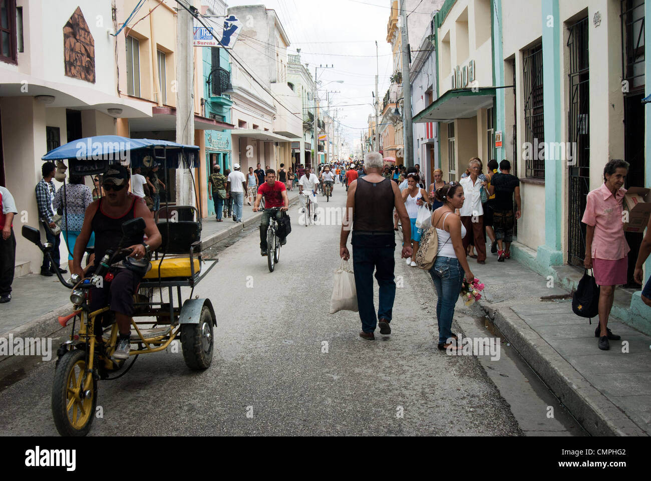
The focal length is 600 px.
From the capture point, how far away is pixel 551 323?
646 centimetres

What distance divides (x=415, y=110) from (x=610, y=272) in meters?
27.3

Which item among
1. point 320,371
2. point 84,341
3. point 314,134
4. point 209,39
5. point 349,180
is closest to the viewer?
point 84,341

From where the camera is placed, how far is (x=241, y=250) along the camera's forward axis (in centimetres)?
1374

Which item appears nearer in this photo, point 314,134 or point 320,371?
point 320,371

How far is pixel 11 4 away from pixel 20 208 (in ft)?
10.9

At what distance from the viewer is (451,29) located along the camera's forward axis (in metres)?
18.2

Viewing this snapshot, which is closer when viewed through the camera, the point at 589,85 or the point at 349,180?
the point at 589,85

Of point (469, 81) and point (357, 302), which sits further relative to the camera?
point (469, 81)

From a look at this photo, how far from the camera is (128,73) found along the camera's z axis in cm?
1564

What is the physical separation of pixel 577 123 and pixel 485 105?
6.27m

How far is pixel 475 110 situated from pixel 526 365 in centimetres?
1202

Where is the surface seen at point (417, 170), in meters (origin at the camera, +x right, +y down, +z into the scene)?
(1.73, -1.32, 11.29)

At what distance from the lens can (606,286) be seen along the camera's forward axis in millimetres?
5555

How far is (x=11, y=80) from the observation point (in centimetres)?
833

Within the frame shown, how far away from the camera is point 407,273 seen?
10344 mm

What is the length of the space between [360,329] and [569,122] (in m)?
4.59

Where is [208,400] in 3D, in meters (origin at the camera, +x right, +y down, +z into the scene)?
(-0.91, 1.24, 4.68)

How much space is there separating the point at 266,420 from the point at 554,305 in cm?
446

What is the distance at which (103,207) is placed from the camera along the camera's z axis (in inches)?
197

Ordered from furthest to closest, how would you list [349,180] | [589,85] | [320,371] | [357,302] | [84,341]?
[349,180] > [589,85] > [357,302] > [320,371] > [84,341]

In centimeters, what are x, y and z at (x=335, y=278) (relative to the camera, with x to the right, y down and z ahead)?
(11, 40, 632)

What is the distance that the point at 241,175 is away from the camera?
19031mm
